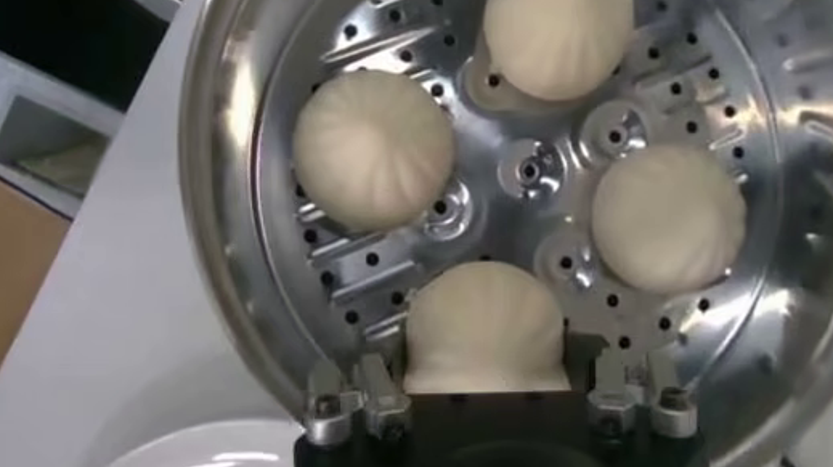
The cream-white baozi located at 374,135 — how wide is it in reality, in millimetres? Around 70 mm.
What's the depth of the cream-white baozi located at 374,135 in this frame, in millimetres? Around 221 mm.
